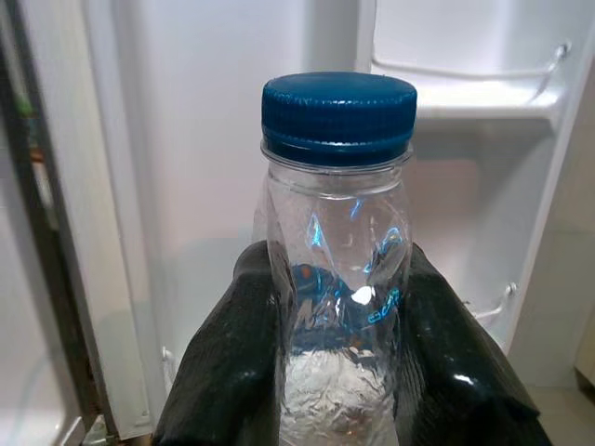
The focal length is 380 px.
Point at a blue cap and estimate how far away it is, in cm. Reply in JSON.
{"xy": [339, 115], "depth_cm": 6.1}
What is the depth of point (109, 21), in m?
0.22
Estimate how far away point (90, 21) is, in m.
0.21
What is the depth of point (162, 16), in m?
0.23
